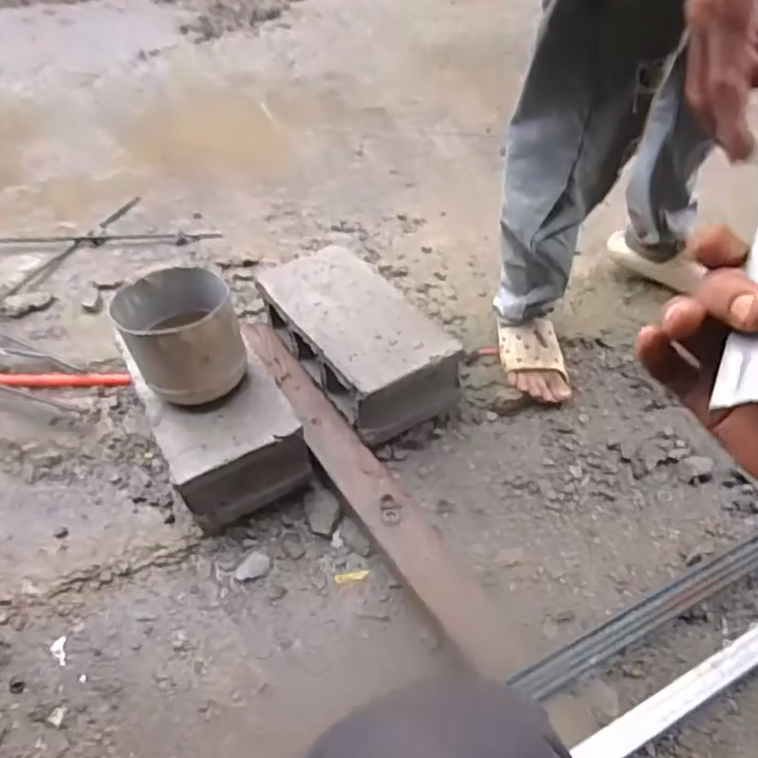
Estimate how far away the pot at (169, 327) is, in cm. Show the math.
Edge pixels: (154, 270), (214, 401)
True span ≈ 21.3 cm
Span in pixels = √((214 - 154)² + (401 - 270)²) = 144 px
Focal length ≈ 660 px
Depth = focal length × true span / span in pixels = 660 × 21.3 / 144 = 97.6 cm
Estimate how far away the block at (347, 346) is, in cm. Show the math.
Edge pixels: (300, 256), (433, 418)
True span ≈ 37.1 cm
Span in pixels = √((433 - 300)² + (418 - 256)²) = 210 px
Depth = focal length × true span / span in pixels = 660 × 37.1 / 210 = 116.6 cm
